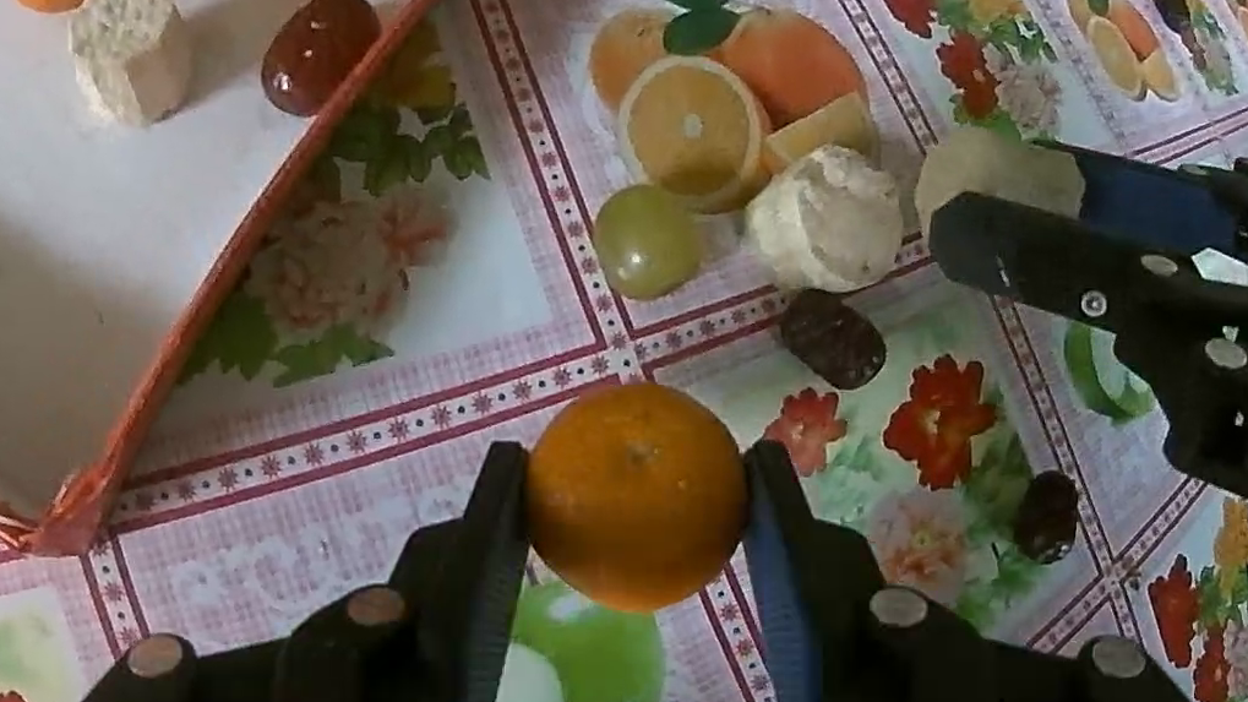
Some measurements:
Q1. If a depth image from this camera shows near things brighter, would the pebbly round tangerine at 638,496 appear brighter than the wrinkled dark date at 830,336?
Options: yes | no
A1. yes

Q2. Suppose scene points in front of the lens get negative z values. Which object's z is the minimum of the two, the pebbly round tangerine at 638,496 or the wrinkled dark date at 830,336?
Options: the pebbly round tangerine | the wrinkled dark date
A2. the wrinkled dark date

Q3. After rotating the photo 90 degrees counterclockwise, is the wrinkled dark date at 830,336 lower or higher than the pebbly round tangerine at 638,496?
Options: lower | higher
A3. higher

Q4. Which edge of the image, right or left, should be trimmed inward to remove the shiny dark date at 319,48 while keeping the pebbly round tangerine at 638,496?
Options: left | right
A4. left

Q5. If a line-scan sensor read this frame column by column starting from the left edge, which would it capture first, the wrinkled dark date at 830,336 or the shiny dark date at 319,48?
Options: the shiny dark date | the wrinkled dark date
A5. the shiny dark date

